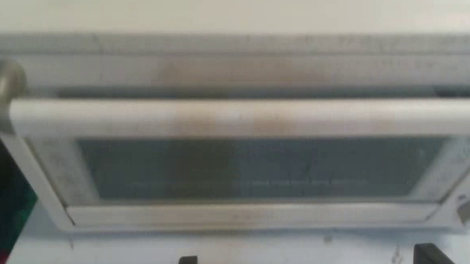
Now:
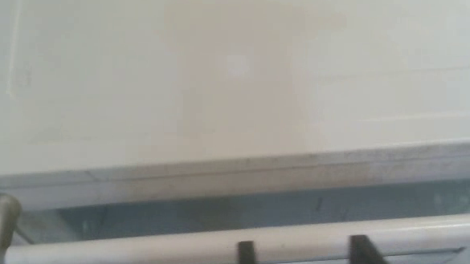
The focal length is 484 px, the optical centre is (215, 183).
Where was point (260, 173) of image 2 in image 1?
[260, 59]
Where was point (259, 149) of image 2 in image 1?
[260, 30]
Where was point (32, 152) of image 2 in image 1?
[43, 18]
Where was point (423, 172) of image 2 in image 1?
[412, 73]
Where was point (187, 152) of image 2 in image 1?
[192, 28]
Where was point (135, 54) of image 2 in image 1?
out of view
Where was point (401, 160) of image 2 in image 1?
[392, 54]
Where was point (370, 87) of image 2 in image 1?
out of view
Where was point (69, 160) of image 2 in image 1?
[78, 26]
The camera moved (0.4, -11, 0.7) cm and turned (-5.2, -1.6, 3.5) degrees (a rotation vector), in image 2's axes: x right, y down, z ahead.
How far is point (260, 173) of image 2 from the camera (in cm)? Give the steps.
Match in image 1: (260, 59)
Lens distortion: small
Without the rotation = (260, 59) rotated by (5.2, 1.6, -3.5) degrees = (266, 7)
Disparity in y = 7 − 173 = -166 px
Pixels from centre = 7 − 183 = -176 px
Depth = (focal length × move down − pixels from centre × move ahead) / disparity = (484 × (-11) − (-176) × 0.7) / (-166) = (-5324 − (-123.2)) / (-166) = -5200.8 / (-166) = 31.3 cm
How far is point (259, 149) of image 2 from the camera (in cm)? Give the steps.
Match in image 1: (260, 30)
Lens distortion: small
Without the rotation = (260, 30) rotated by (5.2, 1.6, -3.5) degrees = (264, -23)
Disparity in y = -23 − 149 = -172 px
Pixels from centre = -23 − 183 = -206 px
Depth = (focal length × move down − pixels from centre × move ahead) / disparity = (484 × (-11) − (-206) × 0.7) / (-172) = (-5324 − (-144.2)) / (-172) = -5179.8 / (-172) = 30.1 cm
